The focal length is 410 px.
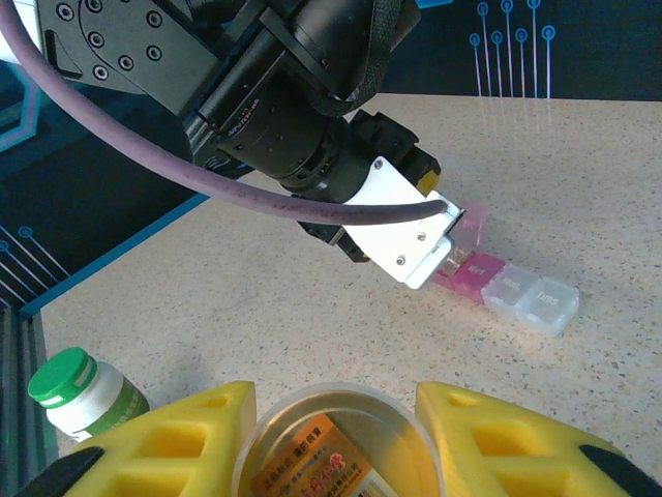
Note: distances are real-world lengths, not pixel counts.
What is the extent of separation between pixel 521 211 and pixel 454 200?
0.075 metres

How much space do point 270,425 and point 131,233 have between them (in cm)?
72.6

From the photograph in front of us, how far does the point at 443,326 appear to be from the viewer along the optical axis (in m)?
0.326

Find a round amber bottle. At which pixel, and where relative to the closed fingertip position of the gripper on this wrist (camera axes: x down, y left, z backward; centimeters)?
(336,455), offset (0.2, 0.1, 2.0)

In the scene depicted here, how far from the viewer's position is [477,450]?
61mm

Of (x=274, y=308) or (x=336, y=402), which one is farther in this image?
(x=274, y=308)

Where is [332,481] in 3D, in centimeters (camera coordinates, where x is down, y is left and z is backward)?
(4.1, 0.0, -7.1)

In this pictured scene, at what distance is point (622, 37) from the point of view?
1.497 ft

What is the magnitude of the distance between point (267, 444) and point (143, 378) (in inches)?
14.97

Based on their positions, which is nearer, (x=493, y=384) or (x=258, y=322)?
(x=493, y=384)

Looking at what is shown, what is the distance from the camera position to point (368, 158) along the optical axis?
273 mm

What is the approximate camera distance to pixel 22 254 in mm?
621

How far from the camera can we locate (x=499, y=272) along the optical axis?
1.046ft

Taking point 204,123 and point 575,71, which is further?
point 575,71

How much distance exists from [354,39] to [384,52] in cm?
1.7

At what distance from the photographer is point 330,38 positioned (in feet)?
0.645

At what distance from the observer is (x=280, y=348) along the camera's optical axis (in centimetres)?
36.8

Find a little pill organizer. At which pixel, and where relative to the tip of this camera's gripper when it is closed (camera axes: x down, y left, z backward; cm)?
(517, 296), offset (-0.2, -13.5, -20.3)

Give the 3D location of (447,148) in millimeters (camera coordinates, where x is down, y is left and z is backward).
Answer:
(-140, -155, -546)
